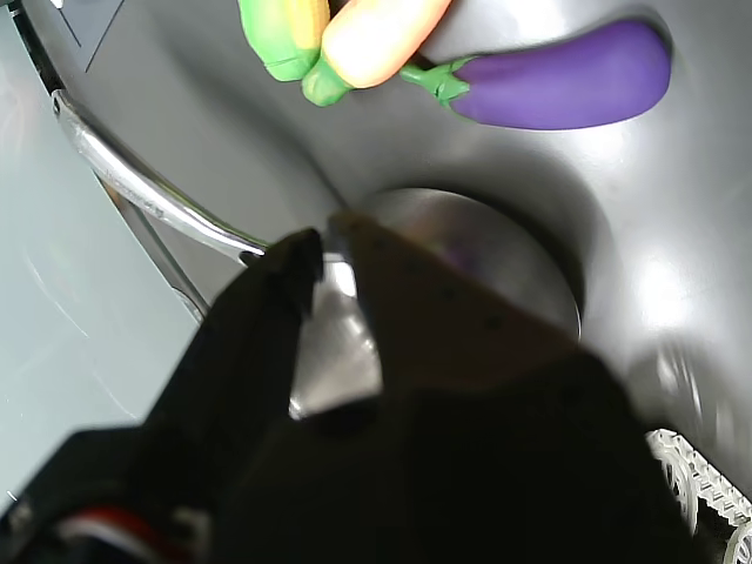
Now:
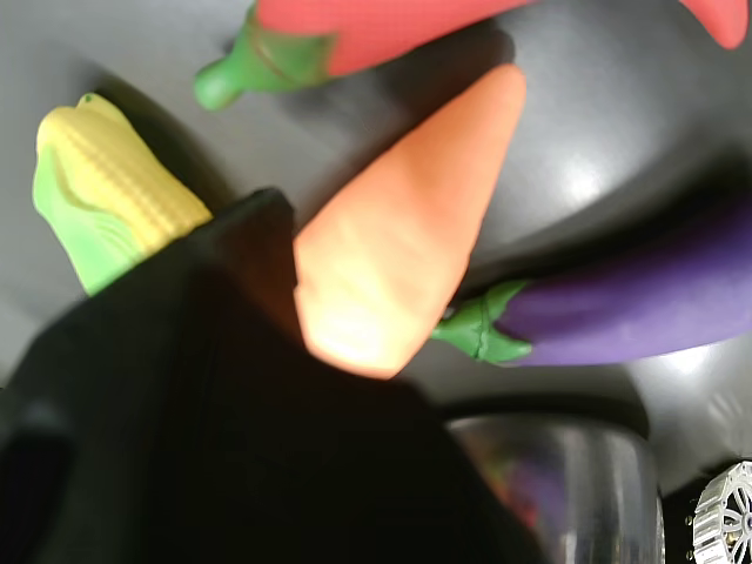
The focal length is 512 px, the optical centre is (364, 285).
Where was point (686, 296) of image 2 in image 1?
[568, 60]
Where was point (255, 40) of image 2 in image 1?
out of view
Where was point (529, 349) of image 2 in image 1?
[468, 88]
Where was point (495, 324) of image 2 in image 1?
[452, 73]
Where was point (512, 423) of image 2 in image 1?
[459, 197]
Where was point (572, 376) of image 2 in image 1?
[517, 185]
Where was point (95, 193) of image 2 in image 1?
out of view
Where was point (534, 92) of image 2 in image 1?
out of view
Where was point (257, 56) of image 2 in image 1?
out of view
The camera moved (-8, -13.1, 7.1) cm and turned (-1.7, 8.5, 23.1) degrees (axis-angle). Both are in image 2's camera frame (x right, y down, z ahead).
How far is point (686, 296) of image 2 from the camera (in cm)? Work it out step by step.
In image 1: (568, 60)
Lens distortion: too large to triangulate
Depth ≈ 12.4 cm
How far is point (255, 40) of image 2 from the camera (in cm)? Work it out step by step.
In image 1: out of view, so can't triangulate
Depth ≈ 9.4 cm
